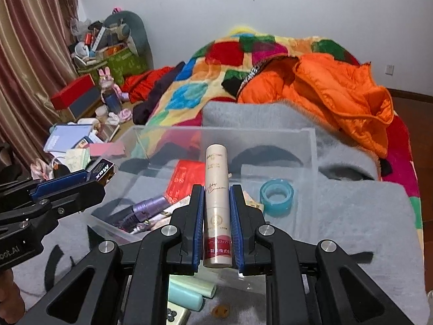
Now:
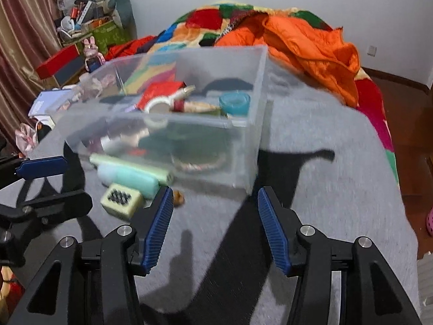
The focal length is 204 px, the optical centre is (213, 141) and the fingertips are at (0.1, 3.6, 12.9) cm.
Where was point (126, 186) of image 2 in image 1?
[169, 300]
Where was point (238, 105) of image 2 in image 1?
[280, 201]
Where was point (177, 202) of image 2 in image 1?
[223, 315]
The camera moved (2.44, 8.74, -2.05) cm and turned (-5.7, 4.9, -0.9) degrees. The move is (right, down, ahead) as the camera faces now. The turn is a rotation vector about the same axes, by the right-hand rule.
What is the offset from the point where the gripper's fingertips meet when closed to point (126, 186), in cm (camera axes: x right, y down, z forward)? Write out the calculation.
Match in image 1: (169, 300)
Lens distortion: too large to triangulate
Estimated depth ≈ 16.7 cm
Right of the camera ≈ -7.8 cm
Down from the camera ≈ 4.0 cm
From the fingertips = (right, down, depth) - fingertips = (-7.8, 4.0, 16.7) - (0.1, 3.6, 12.9) = (-7.9, 0.4, 3.8) cm
Between the fingers? no
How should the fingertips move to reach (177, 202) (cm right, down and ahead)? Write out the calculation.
Match in image 1: (223, 315)
Lens distortion: too large to triangulate
Estimated depth ≈ 16.5 cm
Right of the camera ≈ -3.1 cm
Down from the camera ≈ 5.1 cm
From the fingertips = (right, down, depth) - fingertips = (-3.1, 5.1, 16.5) - (0.1, 3.6, 12.9) = (-3.2, 1.5, 3.6) cm
Between the fingers? no
